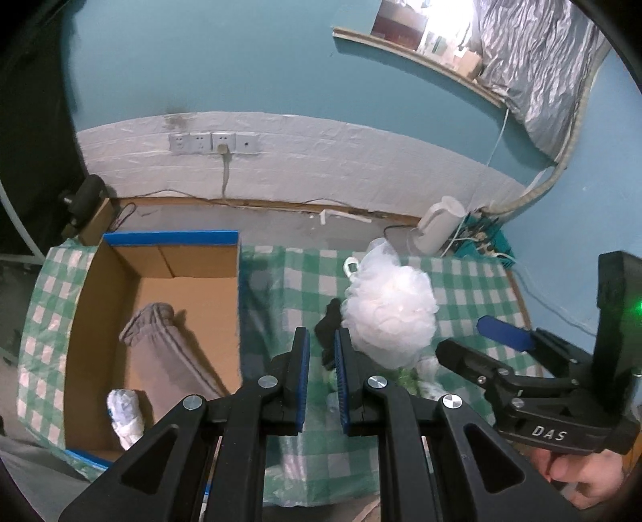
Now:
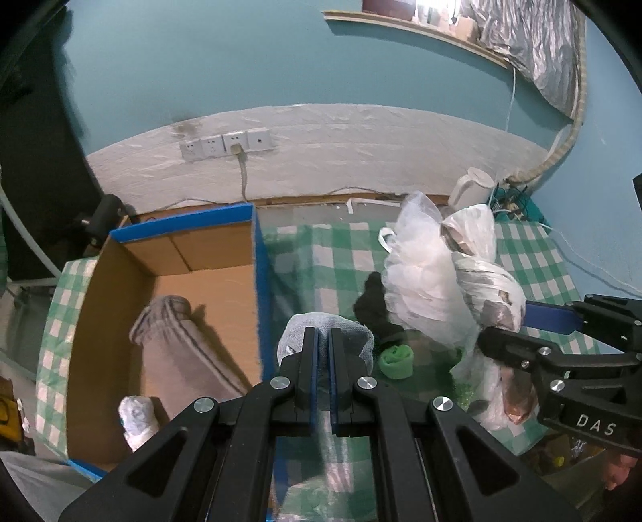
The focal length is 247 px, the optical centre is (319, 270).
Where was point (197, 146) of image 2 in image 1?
[185, 140]
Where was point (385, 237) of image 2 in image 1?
[350, 265]
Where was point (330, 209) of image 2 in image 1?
[303, 217]
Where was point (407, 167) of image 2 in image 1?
[384, 187]
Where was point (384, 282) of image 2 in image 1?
[342, 311]
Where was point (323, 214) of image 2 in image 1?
[297, 221]
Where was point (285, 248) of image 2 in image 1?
[261, 266]
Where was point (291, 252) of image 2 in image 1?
[266, 271]
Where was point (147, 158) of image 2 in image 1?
[135, 144]
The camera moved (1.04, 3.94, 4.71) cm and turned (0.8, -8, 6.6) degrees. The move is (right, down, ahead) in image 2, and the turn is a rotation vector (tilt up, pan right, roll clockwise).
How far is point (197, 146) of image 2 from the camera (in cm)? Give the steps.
Match in image 1: (185, 140)
Lens distortion: too large to triangulate
Depth: about 71.3 cm
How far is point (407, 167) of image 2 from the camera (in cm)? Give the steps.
Match in image 1: (384, 187)
Lens distortion: too large to triangulate
Depth: about 85.9 cm
